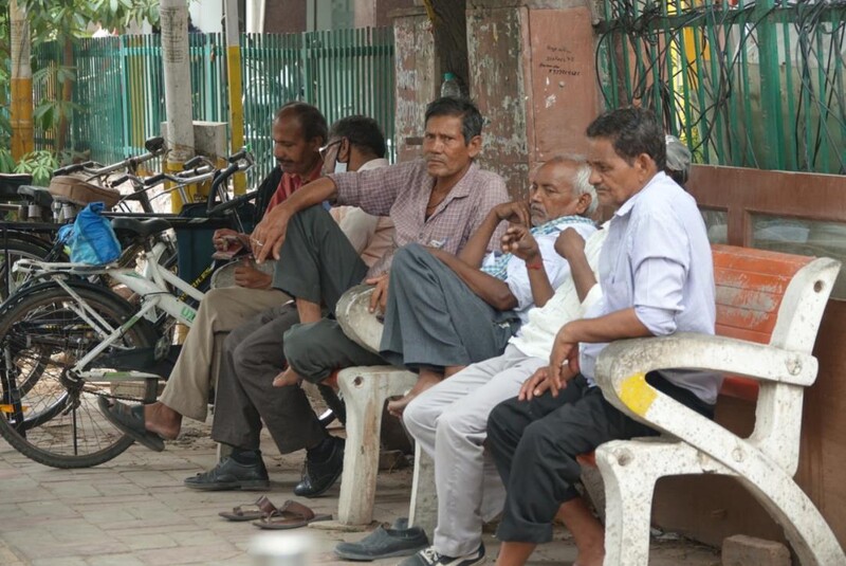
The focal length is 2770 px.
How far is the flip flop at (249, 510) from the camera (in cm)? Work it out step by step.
Edge pixels: (226, 520), (272, 502)
Actual size ≈ 19.3 cm
Apparent size = sqrt((272 - 226)^2 + (520 - 502)^2) = 49 px
Distance = focal length * actual size / apparent size = 2770 * 19.3 / 49 = 1091.0 cm
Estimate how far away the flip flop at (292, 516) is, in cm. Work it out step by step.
Edge pixels: (252, 522), (331, 516)
Actual size ≈ 30.4 cm
Apparent size = sqrt((331 - 252)^2 + (522 - 516)^2) = 79 px
Distance = focal length * actual size / apparent size = 2770 * 30.4 / 79 = 1065.9 cm
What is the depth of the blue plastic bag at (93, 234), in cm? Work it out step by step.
Edge pixels: (86, 205), (110, 263)
Actual size ≈ 29.1 cm
Apparent size = sqrt((110 - 86)^2 + (263 - 205)^2) = 63 px
Distance = focal length * actual size / apparent size = 2770 * 29.1 / 63 = 1279.5 cm
